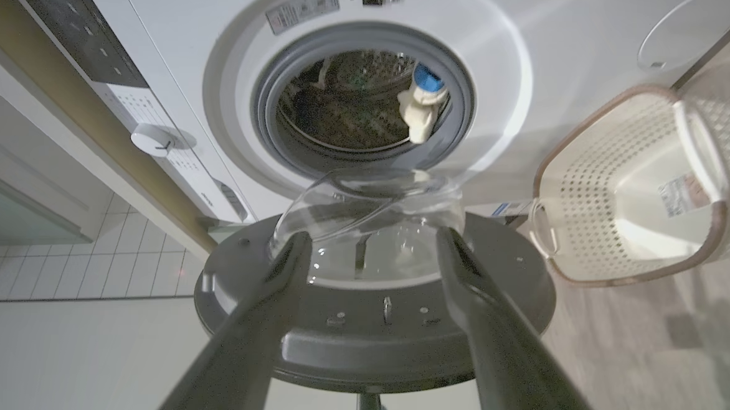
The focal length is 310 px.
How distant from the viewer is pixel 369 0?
0.32 meters

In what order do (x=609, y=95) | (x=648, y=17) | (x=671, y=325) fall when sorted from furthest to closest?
(x=671, y=325) → (x=609, y=95) → (x=648, y=17)

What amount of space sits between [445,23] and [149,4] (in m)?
0.32

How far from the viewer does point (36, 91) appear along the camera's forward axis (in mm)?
346

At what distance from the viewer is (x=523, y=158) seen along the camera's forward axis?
0.54 meters

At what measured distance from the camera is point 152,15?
31.7 cm

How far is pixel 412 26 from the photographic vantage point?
341 mm

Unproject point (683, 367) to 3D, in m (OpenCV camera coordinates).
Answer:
(0.508, 0.260, 0.444)

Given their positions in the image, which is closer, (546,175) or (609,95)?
(609,95)

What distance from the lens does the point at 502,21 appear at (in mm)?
334

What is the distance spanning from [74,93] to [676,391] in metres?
0.99

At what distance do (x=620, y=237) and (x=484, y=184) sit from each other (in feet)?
0.82

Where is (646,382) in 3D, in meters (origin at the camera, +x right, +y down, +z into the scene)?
(0.507, 0.321, 0.509)

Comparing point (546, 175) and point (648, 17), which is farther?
point (546, 175)

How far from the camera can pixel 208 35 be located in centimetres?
33.7

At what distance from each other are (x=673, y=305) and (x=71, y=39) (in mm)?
932

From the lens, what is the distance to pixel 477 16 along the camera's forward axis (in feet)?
1.09

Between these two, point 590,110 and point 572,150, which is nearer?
point 590,110

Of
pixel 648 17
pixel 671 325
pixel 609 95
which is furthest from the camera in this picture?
pixel 671 325

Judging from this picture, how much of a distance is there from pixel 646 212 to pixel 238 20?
0.70 m

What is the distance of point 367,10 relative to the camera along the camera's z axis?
32.9 centimetres

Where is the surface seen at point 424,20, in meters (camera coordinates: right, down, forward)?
(0.067, -0.209, 0.336)

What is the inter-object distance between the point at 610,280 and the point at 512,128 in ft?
0.95
